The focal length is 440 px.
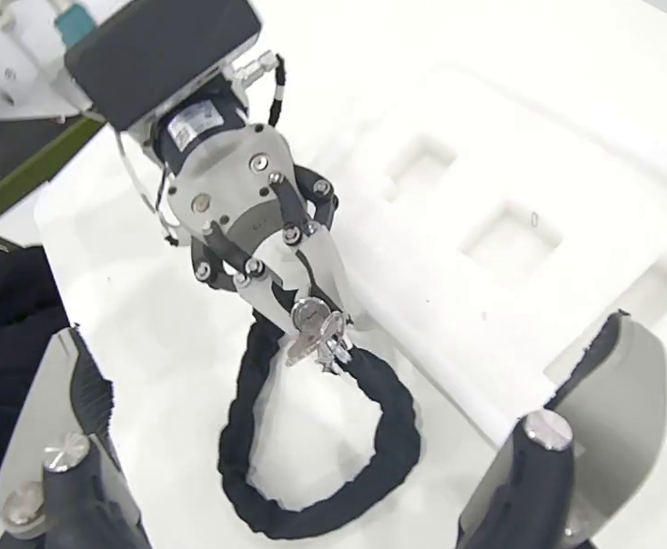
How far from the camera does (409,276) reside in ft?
1.01

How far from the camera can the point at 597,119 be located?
1.028ft

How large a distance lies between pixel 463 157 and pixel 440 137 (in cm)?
2.6

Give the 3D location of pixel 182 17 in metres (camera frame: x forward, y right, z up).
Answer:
(0.149, -0.053, 0.088)

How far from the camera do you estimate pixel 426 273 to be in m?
0.30

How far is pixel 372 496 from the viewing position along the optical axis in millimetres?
288

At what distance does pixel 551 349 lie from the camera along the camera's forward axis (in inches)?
10.34

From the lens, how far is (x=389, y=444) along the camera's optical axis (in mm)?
294

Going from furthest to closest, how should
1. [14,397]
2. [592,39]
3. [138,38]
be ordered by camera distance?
[14,397] → [592,39] → [138,38]

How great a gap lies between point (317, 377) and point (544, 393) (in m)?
0.17

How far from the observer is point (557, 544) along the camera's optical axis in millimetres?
66

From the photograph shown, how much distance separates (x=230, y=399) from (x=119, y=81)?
277 millimetres

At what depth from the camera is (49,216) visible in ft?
1.75

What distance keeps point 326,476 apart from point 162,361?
0.20 m

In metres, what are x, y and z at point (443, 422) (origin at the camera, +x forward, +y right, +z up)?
(0.299, 0.075, -0.103)

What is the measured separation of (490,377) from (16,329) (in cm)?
65.4

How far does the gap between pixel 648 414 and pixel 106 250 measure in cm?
51.6

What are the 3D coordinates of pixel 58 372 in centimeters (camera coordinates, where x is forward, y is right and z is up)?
(9.5, -6.3, -2.2)

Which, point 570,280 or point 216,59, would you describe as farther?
point 570,280

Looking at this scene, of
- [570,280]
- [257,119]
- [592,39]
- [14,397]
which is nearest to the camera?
[570,280]

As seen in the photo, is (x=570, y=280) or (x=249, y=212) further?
(x=570, y=280)

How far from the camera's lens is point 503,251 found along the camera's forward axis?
0.980 feet

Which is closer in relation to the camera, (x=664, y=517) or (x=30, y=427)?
(x=30, y=427)
